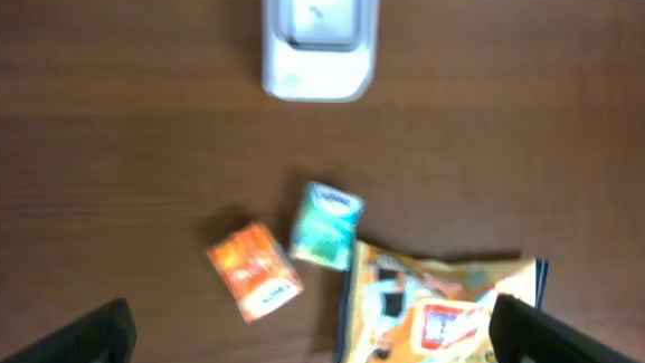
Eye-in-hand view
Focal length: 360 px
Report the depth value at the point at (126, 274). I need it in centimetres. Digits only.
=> 32.2
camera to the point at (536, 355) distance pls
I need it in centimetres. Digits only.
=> 7.6
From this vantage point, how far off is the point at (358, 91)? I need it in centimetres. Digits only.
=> 36.1
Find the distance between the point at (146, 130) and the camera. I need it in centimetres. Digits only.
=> 33.6
